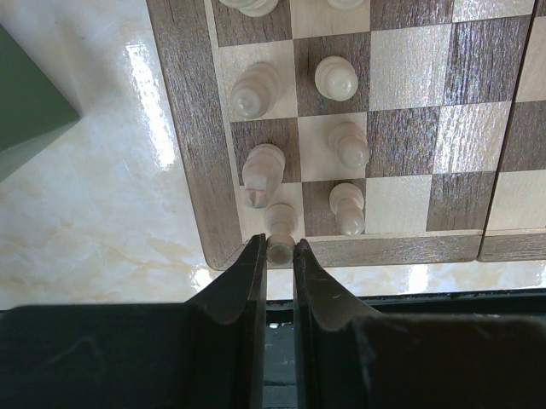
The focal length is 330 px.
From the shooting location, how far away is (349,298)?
3.24 inches

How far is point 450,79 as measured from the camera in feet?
0.435

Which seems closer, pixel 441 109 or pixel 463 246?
pixel 441 109

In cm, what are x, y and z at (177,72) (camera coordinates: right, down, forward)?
(-4.2, -5.6, 13.9)

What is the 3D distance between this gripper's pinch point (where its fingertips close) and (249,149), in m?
0.047

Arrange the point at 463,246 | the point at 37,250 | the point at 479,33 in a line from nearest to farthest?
1. the point at 479,33
2. the point at 463,246
3. the point at 37,250

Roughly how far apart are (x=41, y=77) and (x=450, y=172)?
20.1 centimetres

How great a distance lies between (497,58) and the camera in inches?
5.04

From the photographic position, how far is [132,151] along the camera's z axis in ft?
0.599

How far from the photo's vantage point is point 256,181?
0.120 metres

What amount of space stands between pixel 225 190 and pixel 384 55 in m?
0.091

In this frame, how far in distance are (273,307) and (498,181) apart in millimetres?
156

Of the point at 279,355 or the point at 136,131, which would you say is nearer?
the point at 136,131

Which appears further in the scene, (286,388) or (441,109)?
(286,388)

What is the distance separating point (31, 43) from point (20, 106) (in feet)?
0.135

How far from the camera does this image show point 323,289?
0.088m

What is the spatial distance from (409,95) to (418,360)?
0.129 meters

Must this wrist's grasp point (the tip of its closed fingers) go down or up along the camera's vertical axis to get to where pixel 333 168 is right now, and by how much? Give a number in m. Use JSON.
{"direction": "up", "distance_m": 0.036}

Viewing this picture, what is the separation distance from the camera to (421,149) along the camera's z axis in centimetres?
14.7

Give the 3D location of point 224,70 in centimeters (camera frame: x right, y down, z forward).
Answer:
(-2.2, -5.6, 13.7)

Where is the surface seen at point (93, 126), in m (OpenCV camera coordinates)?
(-0.099, -0.042, 0.177)

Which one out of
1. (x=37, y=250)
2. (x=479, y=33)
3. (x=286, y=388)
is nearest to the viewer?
(x=479, y=33)

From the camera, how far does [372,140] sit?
146 mm

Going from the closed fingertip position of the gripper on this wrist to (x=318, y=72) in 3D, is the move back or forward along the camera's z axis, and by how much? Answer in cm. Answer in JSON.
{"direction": "back", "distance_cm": 2.1}

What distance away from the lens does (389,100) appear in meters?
0.138

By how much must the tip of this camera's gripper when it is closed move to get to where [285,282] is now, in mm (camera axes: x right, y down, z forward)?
(4, 32, 70)

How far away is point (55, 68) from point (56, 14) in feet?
0.081
